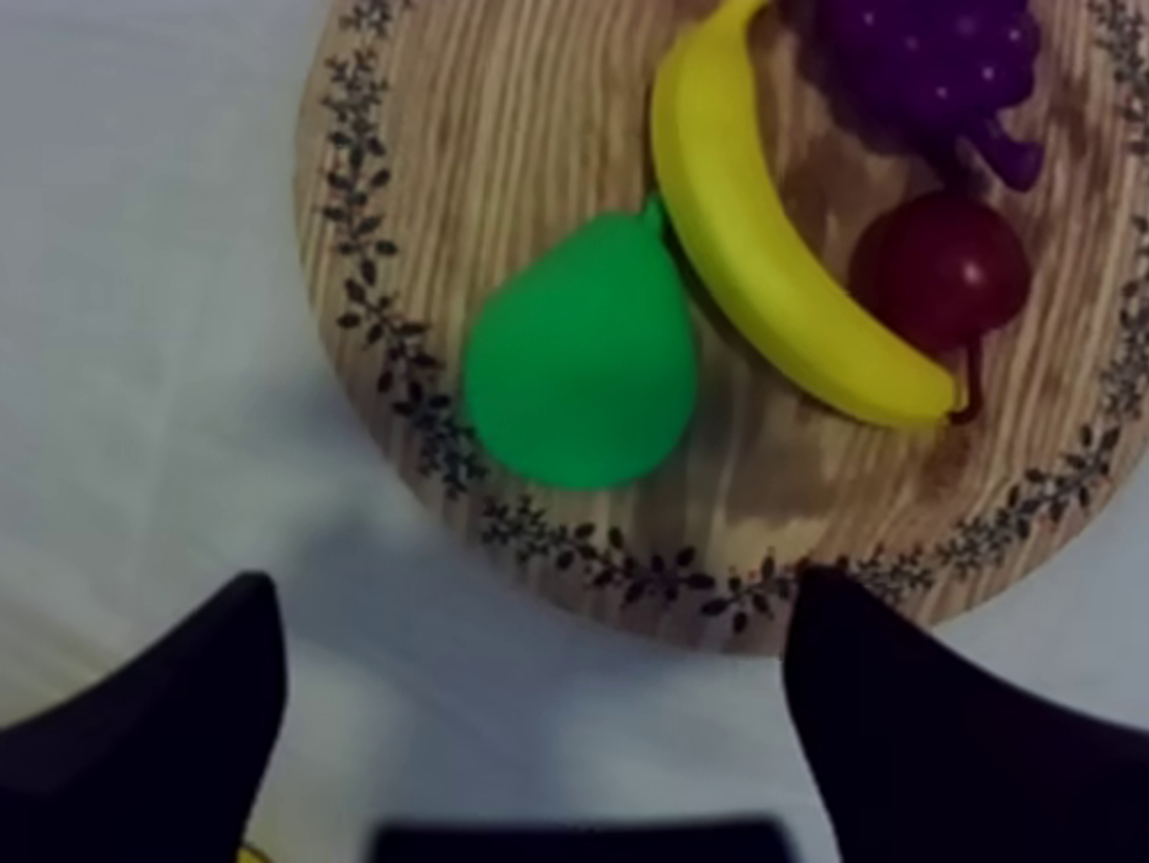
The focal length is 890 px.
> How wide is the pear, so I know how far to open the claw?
70 millimeters
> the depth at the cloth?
335 millimeters
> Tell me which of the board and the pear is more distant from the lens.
the board
